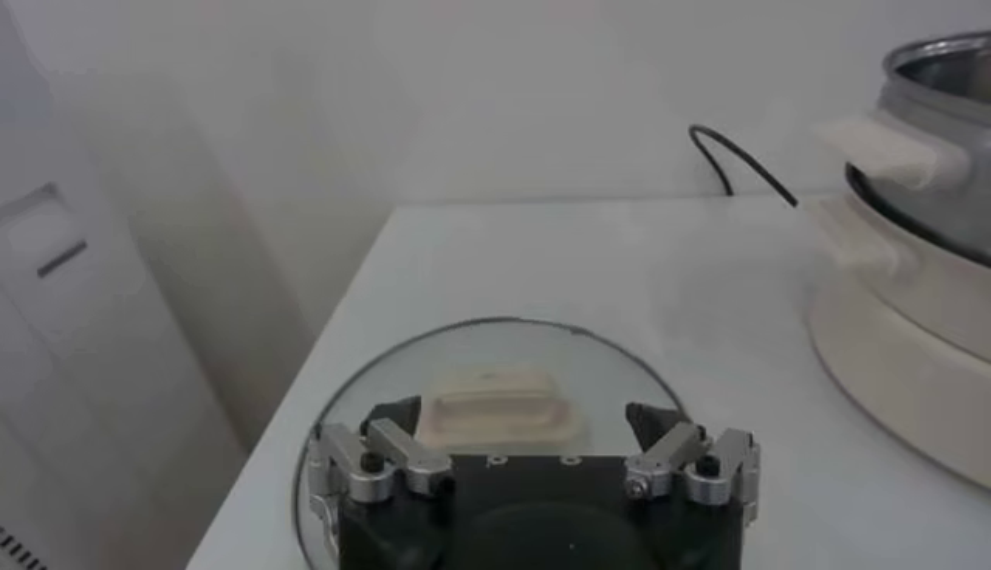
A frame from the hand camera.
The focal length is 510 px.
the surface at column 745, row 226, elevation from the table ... 0 cm
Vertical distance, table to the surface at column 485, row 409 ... 4 cm
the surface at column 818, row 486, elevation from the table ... 0 cm
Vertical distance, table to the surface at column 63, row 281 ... 4 cm
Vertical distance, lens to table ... 31 cm
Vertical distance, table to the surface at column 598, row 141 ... 8 cm
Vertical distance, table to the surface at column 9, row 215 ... 12 cm
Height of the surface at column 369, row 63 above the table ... 18 cm
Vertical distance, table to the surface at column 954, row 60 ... 21 cm
